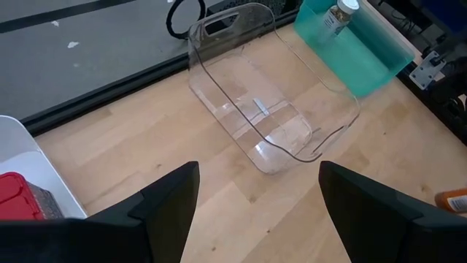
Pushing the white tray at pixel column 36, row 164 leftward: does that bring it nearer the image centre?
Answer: no
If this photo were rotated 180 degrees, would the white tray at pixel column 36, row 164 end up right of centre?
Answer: yes
